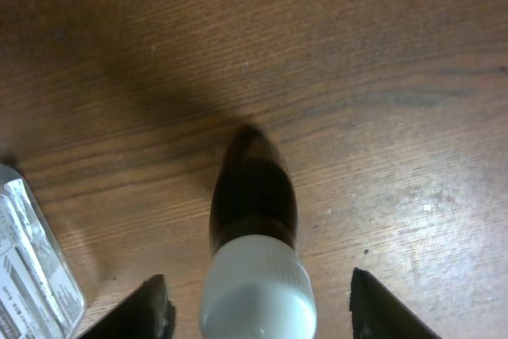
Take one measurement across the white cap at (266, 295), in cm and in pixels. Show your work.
Physical size ≈ 2.6 cm
Opposite edges: (203, 295), (312, 295)
Size in pixels = 312 - 203 = 109 px
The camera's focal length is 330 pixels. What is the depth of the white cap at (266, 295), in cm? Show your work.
Depth = focal length · physical size / size in pixels = 330 · 2.6 / 109 = 7.9 cm
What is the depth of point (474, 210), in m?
0.191
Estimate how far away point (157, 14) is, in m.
0.157
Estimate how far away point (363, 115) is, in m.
0.173
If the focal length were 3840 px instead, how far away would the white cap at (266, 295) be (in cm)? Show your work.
Depth = focal length · physical size / size in pixels = 3840 · 2.6 / 109 = 91.6 cm
